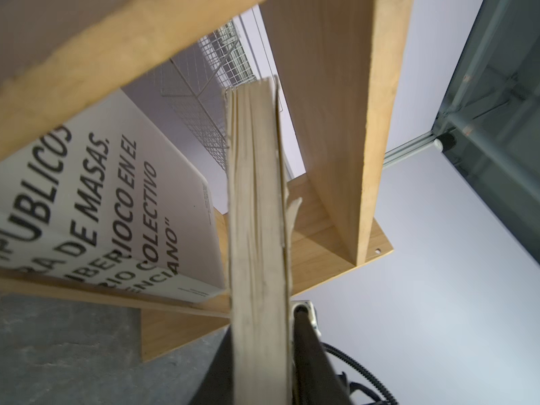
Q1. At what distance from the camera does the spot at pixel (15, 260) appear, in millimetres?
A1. Looks like 115mm.

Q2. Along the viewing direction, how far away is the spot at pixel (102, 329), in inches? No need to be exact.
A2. It's about 15in away.

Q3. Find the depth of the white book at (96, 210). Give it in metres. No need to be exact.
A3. That's 0.14m.

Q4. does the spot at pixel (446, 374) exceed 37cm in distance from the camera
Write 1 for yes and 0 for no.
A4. 1

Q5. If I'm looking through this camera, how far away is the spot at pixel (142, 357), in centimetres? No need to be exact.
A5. About 42cm from the camera.

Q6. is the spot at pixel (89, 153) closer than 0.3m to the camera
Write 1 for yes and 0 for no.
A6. 1

